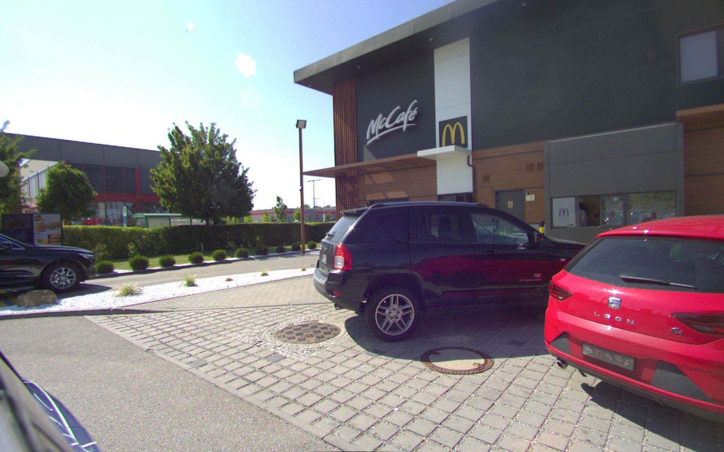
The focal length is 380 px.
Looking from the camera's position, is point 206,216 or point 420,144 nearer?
point 420,144

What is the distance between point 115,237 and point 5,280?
30.4 feet

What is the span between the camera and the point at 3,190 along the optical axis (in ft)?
45.8

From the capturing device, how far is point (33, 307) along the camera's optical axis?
6680mm

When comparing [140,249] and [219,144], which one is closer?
[140,249]

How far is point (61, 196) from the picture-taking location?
3774 cm

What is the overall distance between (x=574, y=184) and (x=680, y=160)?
2.64 metres

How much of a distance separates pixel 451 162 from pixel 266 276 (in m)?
9.81

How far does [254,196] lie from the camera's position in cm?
2068

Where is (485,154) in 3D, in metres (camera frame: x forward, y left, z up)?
(15.19, -5.20, 2.76)

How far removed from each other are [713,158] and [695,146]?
0.52m

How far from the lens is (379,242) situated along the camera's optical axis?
4.44 meters

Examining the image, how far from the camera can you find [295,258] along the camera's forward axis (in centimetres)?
1580

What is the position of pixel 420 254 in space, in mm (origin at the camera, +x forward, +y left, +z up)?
(4378, -748, -332)

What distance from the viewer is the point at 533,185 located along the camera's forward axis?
46.1ft

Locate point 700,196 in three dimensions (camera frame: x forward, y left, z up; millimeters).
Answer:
(11073, -10118, 806)

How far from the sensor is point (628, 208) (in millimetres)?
11335

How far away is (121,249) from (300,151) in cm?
909

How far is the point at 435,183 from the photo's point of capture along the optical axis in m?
16.7

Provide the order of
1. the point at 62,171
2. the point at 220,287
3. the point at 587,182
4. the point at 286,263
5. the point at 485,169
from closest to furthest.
the point at 220,287 < the point at 587,182 < the point at 286,263 < the point at 485,169 < the point at 62,171

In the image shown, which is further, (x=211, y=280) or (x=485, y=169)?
(x=485, y=169)

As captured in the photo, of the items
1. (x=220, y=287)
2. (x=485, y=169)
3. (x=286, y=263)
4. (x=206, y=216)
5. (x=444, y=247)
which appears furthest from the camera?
(x=206, y=216)

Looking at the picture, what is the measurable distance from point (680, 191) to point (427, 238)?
10.3m
